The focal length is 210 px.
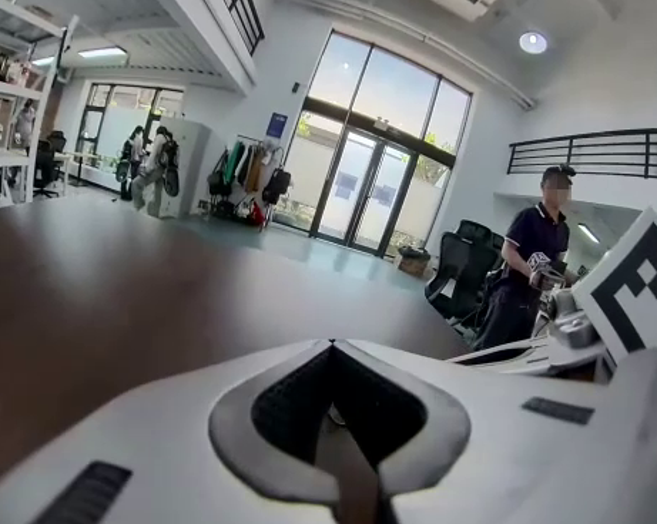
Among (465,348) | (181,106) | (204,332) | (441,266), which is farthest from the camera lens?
(181,106)

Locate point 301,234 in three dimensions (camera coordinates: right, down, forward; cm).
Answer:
(-54.5, -55.3, 424.1)

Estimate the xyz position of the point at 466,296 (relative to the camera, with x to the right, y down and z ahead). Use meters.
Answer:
(1.190, 0.326, 1.679)

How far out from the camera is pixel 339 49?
304.6 centimetres

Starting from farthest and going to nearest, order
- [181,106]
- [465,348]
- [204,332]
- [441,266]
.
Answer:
[181,106] > [441,266] > [465,348] > [204,332]

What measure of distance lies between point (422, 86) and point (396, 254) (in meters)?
3.728

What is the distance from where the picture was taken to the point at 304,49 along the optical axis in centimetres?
282.6

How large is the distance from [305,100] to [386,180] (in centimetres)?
226.4

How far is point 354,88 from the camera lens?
3.372m

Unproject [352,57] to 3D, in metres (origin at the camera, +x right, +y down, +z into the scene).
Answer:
(0.485, -4.039, 3.132)

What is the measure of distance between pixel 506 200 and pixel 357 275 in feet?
13.900

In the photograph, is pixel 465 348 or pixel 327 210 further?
pixel 327 210

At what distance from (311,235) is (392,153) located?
2.380 metres

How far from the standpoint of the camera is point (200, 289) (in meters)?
0.338

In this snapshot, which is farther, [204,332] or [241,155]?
[241,155]

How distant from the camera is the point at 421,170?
13.191 ft

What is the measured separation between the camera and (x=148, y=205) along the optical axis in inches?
107.47

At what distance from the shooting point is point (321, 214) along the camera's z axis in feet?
13.759

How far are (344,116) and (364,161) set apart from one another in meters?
0.984

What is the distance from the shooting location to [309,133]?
3.644m

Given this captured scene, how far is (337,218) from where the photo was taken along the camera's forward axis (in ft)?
14.031

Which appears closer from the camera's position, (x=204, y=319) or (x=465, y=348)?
(x=204, y=319)

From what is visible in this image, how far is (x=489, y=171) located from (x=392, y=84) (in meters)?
2.848
